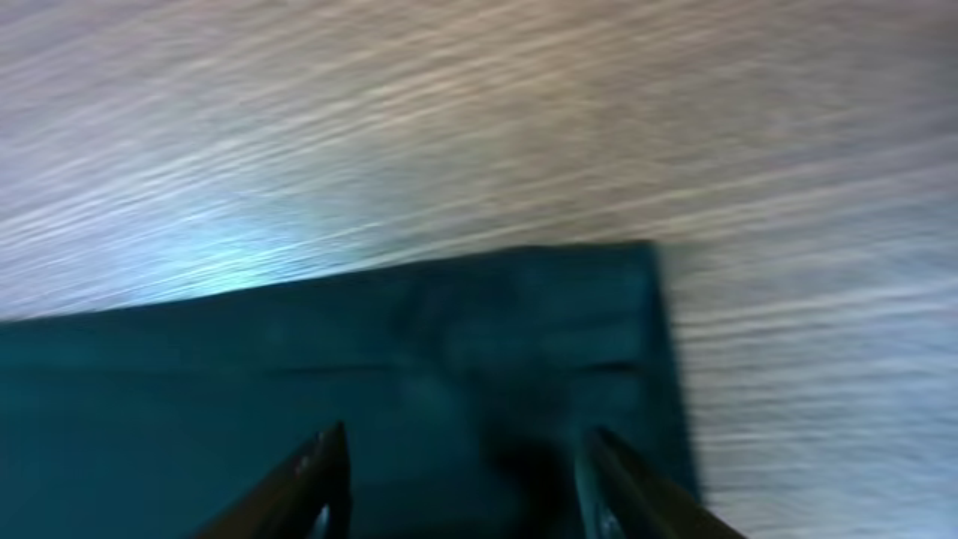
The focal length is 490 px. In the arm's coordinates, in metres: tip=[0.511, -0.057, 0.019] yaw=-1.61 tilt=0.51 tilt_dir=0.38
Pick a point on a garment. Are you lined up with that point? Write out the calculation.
Garment: pixel (476, 354)
Spot straight below the gripper: (499, 410)
Offset right in the picture ≈ -0.007 m
Offset up in the picture ≈ 0.014 m
Picture right, in the arm's axes = (cos(yaw), sin(yaw)) = (cos(-1.61), sin(-1.61)) = (-0.039, -0.999)
Picture up, in the arm's axes = (-sin(yaw), cos(yaw)) = (0.999, -0.039)
Move = offset right * picture right + offset up * picture up = -0.007 * (-0.039, -0.999) + 0.014 * (0.999, -0.039) = (0.014, 0.006) m
Goal = tip + move = (0.511, -0.057) + (0.014, 0.006) = (0.525, -0.051) m
Length of the move = sqrt(0.014^2 + 0.006^2) = 0.015 m
Lined up (within 0.02 m)? 0.015 < 0.02, so yes
